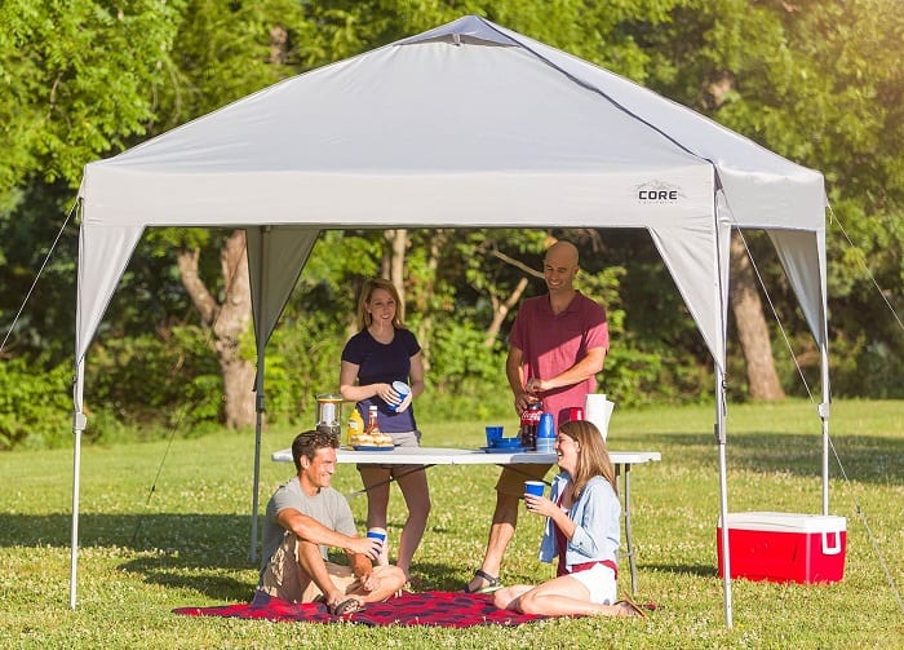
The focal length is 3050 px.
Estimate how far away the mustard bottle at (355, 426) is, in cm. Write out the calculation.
Opposite edges: (355, 405), (351, 446)
Real size ~ 23.2 cm
Size in pixels = sqrt((355 - 351)**2 + (446 - 405)**2) = 41 px
Depth = focal length * real size / size in pixels = 3050 * 23.2 / 41 = 1725.9 cm
